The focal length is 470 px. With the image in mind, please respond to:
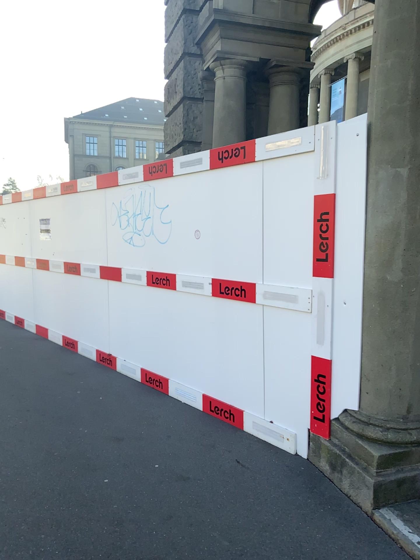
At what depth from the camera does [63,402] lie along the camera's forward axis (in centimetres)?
403

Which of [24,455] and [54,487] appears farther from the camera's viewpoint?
[24,455]

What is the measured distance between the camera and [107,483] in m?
2.77

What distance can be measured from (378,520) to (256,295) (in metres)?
1.55

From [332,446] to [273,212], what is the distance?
1.53 metres

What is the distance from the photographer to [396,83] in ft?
8.02

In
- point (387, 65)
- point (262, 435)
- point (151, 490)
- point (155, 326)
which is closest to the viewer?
point (387, 65)

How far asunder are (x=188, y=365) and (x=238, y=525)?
1.78 meters

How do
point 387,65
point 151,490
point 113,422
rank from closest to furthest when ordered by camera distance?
point 387,65
point 151,490
point 113,422

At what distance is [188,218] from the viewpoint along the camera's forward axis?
12.8 feet

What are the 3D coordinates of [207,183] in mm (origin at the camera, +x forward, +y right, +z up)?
(3660, -10, 709)

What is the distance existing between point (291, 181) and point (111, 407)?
2.38 meters

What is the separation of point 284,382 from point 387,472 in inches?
34.7

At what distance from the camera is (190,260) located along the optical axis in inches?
154

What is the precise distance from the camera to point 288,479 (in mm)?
2811

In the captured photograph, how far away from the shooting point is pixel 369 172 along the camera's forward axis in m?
2.59

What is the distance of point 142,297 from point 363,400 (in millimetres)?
2498

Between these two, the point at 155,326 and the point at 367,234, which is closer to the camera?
the point at 367,234

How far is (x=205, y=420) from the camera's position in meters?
3.72

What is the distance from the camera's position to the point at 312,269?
2881 millimetres

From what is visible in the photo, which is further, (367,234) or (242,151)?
(242,151)

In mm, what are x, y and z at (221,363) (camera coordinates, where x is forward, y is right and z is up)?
(3701, 94, -711)

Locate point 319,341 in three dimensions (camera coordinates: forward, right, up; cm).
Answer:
(289, 69, -42)
